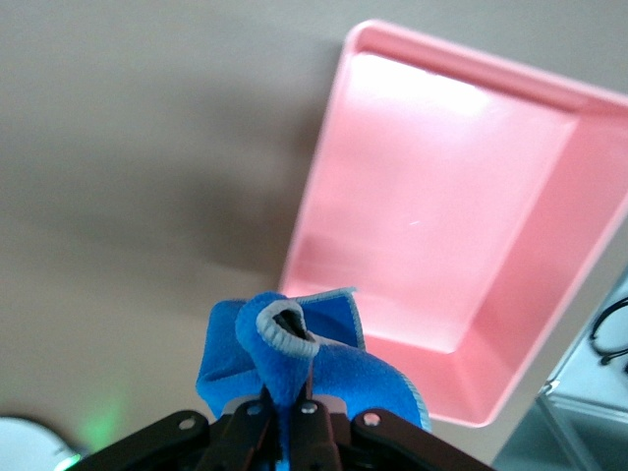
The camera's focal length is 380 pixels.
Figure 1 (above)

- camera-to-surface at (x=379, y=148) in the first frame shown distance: 0.37 metres.
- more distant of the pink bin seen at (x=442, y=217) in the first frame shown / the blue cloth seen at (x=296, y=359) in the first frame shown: The pink bin.
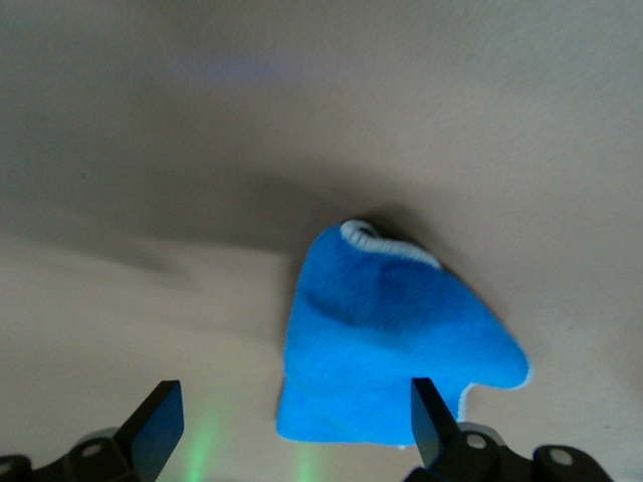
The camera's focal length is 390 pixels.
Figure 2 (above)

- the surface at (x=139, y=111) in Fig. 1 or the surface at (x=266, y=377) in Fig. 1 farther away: The surface at (x=139, y=111) in Fig. 1.
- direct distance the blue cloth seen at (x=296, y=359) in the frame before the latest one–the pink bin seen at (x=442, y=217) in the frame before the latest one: 0.31 metres.
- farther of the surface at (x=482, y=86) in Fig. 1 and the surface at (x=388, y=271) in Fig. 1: The surface at (x=388, y=271) in Fig. 1.
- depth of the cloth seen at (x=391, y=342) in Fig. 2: 0.16 metres.
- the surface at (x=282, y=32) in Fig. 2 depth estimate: 0.11 metres.
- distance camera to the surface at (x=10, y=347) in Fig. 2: 0.26 metres.
